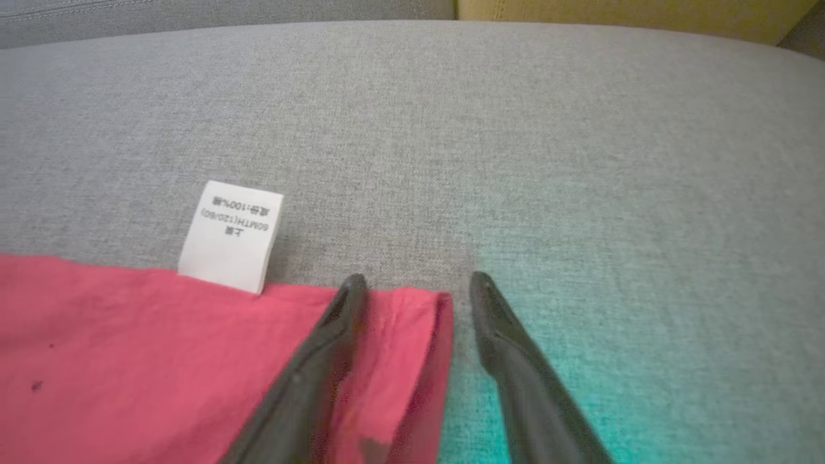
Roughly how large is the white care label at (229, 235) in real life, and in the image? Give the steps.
True size ≈ 3.1 cm
Edges: (218, 283), (242, 187)
Size in the image = sqrt((242 - 218)^2 + (283 - 187)^2) = 99 px
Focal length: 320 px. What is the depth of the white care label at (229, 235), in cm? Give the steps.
Depth = focal length * true size / size in the image = 320 * 3.1 / 99 = 10.0 cm
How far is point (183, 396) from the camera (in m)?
0.086
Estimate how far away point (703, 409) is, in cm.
8.7
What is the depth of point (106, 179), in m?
0.124
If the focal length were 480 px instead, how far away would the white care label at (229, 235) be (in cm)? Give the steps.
Depth = focal length * true size / size in the image = 480 * 3.1 / 99 = 15.0 cm
